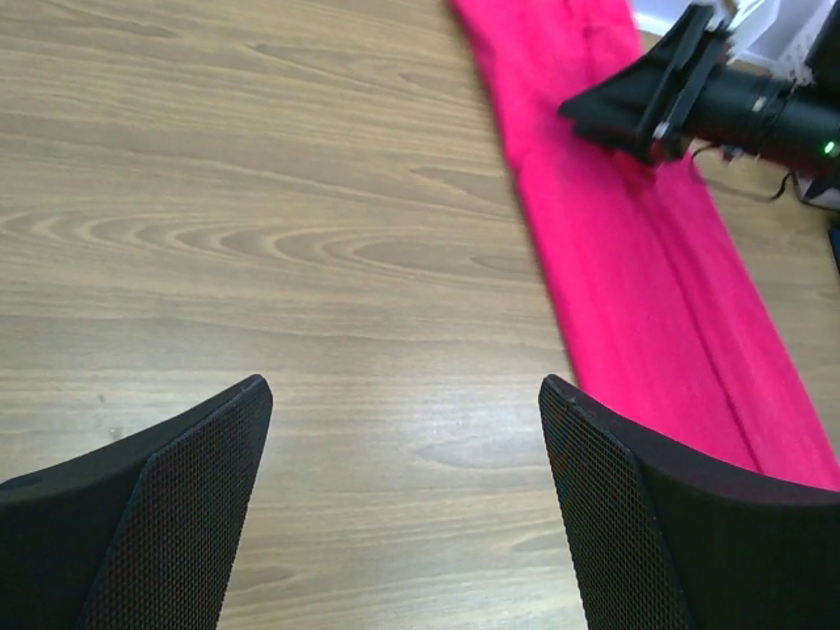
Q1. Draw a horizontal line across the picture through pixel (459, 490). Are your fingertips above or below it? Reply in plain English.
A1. The fingertips appear above pixel (459, 490) in the picture.

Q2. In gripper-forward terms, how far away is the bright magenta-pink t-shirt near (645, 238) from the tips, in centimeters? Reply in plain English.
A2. For the fingertips to be even with the bright magenta-pink t-shirt near (645, 238), the arm must advance 28.2 centimeters.

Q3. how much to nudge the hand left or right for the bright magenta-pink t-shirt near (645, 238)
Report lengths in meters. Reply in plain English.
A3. The lateral offset of the bright magenta-pink t-shirt near (645, 238) from the gripper fingertips is 0.212 meters to the right.

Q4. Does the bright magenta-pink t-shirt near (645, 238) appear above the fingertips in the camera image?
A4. Yes.

